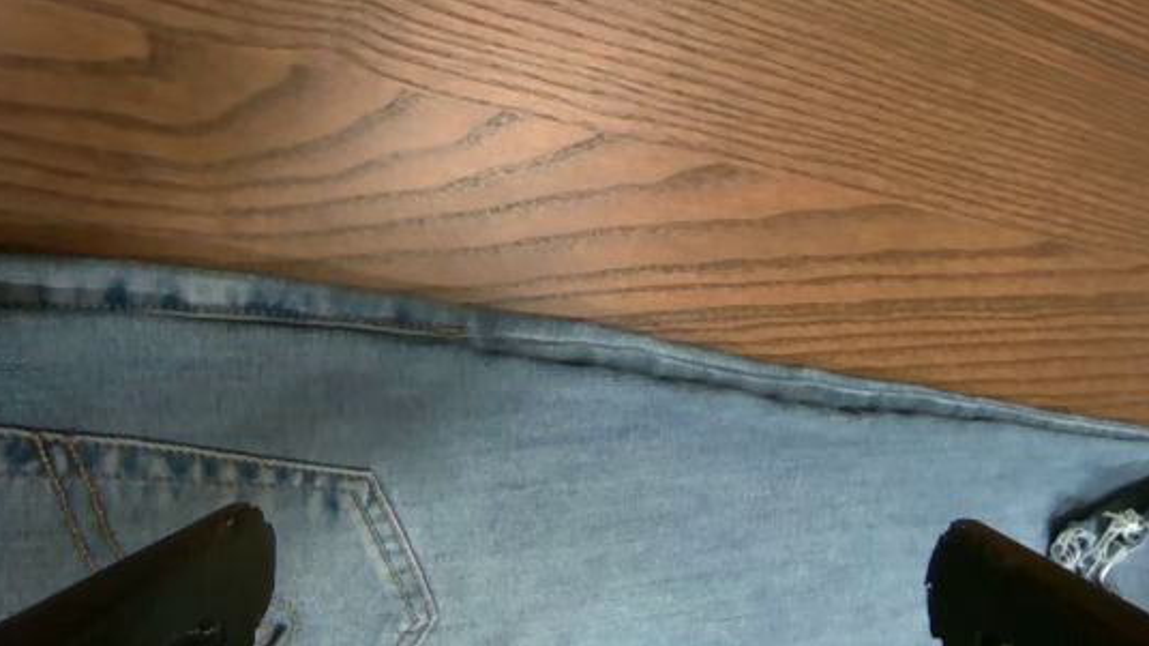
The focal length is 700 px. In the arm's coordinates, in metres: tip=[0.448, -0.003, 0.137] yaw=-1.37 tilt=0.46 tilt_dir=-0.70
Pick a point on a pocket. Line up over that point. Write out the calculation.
Pocket: at (43, 501)
Going straight down, the gripper lands at: (443, 327)
Offset right in the picture ≈ -0.114 m
Offset up in the picture ≈ -0.043 m
Picture right, in the arm's axes = (cos(yaw), sin(yaw)) = (cos(-1.37), sin(-1.37)) = (0.199, -0.980)
Picture up, in the arm's axes = (-sin(yaw), cos(yaw)) = (0.980, 0.199)
Move = offset right * picture right + offset up * picture up = -0.114 * (0.199, -0.980) + (-0.043) * (0.980, 0.199) = (-0.065, 0.103) m
Target = tip + move = (0.448, -0.003) + (-0.065, 0.103) = (0.383, 0.100) m
Length of the move = sqrt((-0.065)^2 + 0.103^2) = 0.122 m
Lined up to begin with (within 0.02 m)? 0.122 >= 0.02, so no
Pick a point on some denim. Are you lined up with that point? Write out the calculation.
Denim: at (577, 501)
Going straight down, the gripper lands at: (443, 327)
Offset right in the picture ≈ 0.047 m
Offset up in the picture ≈ -0.070 m
Picture right, in the arm's axes = (cos(yaw), sin(yaw)) = (cos(-1.37), sin(-1.37)) = (0.199, -0.980)
Picture up, in the arm's axes = (-sin(yaw), cos(yaw)) = (0.980, 0.199)
Move = offset right * picture right + offset up * picture up = 0.047 * (0.199, -0.980) + (-0.070) * (0.980, 0.199) = (-0.059, -0.060) m
Target = tip + move = (0.448, -0.003) + (-0.059, -0.060) = (0.389, -0.063) m
Length of the move = sqrt((-0.059)^2 + (-0.060)^2) = 0.084 m
Lined up (within 0.02 m)? 0.084 >= 0.02, so no
